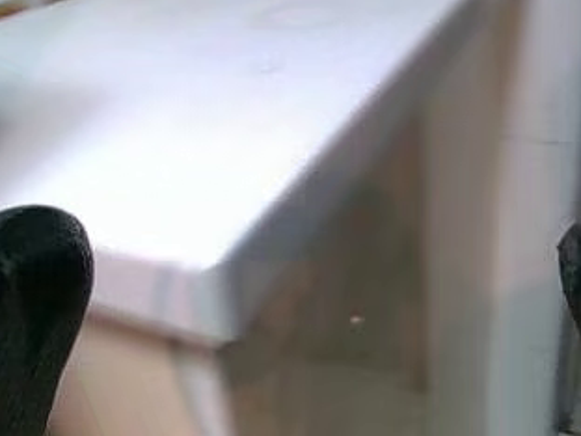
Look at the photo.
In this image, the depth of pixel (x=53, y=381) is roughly 9.1 cm.
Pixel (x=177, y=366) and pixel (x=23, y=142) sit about 14.5 cm from each other.
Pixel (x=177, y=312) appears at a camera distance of 30.2 cm.
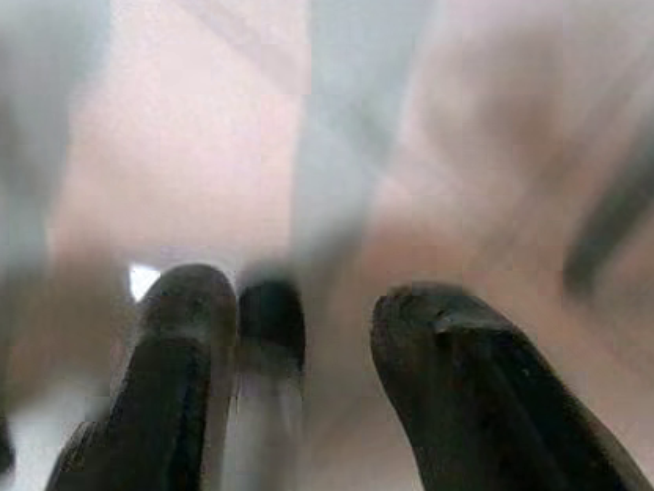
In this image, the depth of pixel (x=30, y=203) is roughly 58.7 cm.
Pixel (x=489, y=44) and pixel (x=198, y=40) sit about 26.8 cm from each other.
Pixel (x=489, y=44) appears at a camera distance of 60.1 cm.
